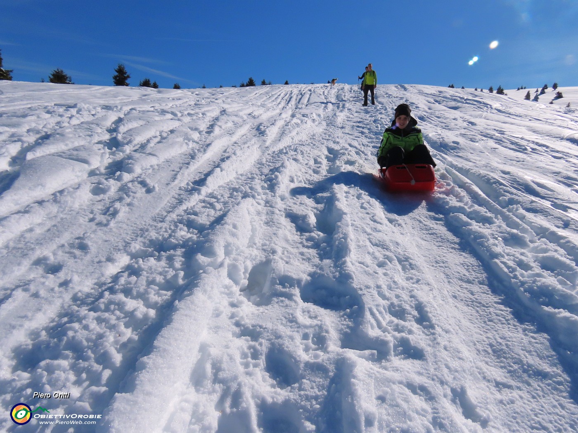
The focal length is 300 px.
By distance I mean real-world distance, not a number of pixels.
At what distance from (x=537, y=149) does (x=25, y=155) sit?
7073mm

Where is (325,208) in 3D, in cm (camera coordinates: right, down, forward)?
(38, -8, 308)

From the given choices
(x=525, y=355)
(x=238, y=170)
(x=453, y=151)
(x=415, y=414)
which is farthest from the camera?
(x=453, y=151)

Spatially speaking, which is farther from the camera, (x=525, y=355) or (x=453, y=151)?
(x=453, y=151)

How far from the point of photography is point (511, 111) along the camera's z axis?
27.2ft

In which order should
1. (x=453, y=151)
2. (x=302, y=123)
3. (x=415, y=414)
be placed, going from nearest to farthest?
(x=415, y=414) < (x=453, y=151) < (x=302, y=123)

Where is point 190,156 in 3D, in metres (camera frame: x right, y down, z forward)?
(-1.36, -0.82, 4.05)

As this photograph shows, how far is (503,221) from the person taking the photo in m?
2.72

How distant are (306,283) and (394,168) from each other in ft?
6.57

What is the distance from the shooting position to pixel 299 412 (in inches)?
54.1

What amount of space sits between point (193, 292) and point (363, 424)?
46.1 inches

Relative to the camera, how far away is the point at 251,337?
1.69 m

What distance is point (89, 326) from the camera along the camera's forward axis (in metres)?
1.65

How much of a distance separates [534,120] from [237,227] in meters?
8.32

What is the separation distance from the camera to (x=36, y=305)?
1.77 m

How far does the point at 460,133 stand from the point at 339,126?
2430 mm

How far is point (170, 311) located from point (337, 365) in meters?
1.01

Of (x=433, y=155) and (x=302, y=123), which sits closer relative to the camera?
(x=433, y=155)

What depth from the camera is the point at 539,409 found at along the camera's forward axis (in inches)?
54.6

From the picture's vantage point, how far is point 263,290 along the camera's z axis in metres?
2.05

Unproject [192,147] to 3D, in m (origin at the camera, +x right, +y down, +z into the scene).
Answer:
(-1.44, -1.02, 4.39)

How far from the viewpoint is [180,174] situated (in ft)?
11.6

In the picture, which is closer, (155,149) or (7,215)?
(7,215)
